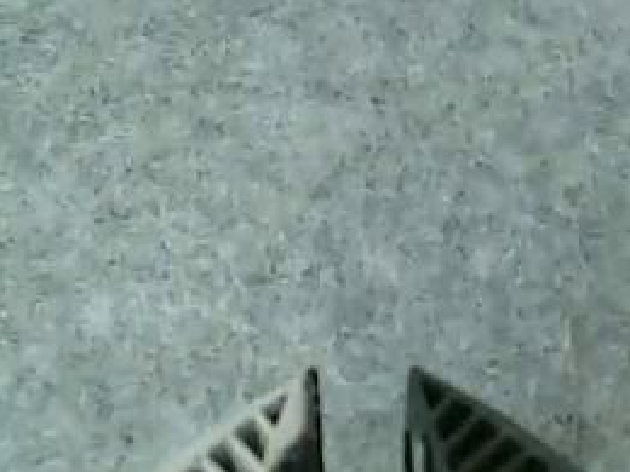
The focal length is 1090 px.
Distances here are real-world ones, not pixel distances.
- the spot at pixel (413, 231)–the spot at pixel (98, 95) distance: 74 mm
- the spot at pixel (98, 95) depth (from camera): 245 mm
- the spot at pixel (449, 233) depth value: 236 mm
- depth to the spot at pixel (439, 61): 256 mm
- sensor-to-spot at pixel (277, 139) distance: 243 mm
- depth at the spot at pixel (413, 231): 235 mm
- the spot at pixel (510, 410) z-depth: 219 mm
